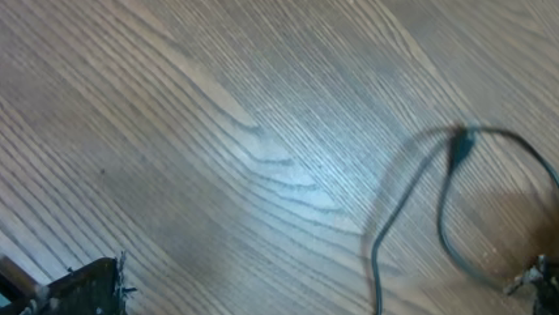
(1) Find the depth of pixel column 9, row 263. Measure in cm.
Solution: 33.1 centimeters
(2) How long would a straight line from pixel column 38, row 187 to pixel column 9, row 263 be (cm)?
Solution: 5.6 centimeters
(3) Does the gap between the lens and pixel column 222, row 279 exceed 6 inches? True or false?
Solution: true
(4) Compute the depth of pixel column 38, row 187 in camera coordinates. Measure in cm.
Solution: 33.5 centimeters
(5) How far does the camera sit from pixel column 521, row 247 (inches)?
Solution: 15.6 inches
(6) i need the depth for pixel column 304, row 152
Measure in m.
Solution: 0.365 meters
